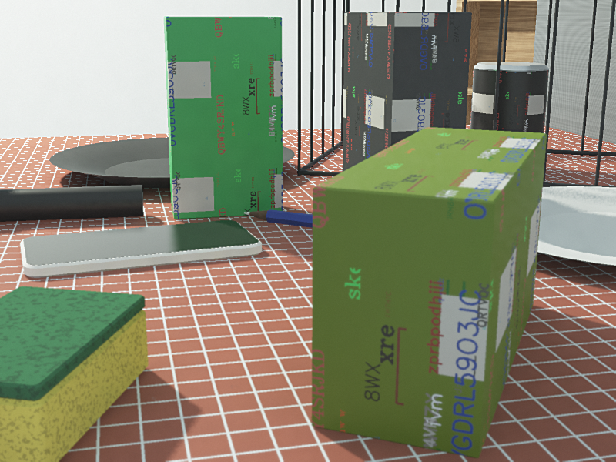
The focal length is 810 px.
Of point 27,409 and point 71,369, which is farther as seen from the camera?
point 71,369

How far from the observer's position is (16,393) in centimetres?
27.6

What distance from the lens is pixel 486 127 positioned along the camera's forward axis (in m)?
0.810

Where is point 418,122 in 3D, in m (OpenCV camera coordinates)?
(0.085, -0.083, 0.622)

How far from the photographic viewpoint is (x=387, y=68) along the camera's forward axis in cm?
61.2

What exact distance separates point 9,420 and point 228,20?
40.4 cm

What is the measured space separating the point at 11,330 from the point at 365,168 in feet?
0.511

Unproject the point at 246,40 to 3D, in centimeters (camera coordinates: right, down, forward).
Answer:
(-4.7, -14.5, 62.0)

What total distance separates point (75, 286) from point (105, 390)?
0.561ft

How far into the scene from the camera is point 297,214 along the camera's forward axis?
0.621m

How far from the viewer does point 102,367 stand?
323 millimetres

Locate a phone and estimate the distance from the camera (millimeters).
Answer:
(135,248), 534 millimeters

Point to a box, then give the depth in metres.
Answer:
(224, 115), 0.630 metres

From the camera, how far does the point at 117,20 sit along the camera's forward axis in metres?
2.701

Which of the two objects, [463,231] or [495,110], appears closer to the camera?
[463,231]

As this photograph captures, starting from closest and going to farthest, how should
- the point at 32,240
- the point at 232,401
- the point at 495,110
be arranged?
the point at 232,401 < the point at 32,240 < the point at 495,110

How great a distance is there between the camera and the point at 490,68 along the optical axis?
31.32 inches

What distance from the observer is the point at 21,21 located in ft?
8.568

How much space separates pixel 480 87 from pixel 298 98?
18.2 cm
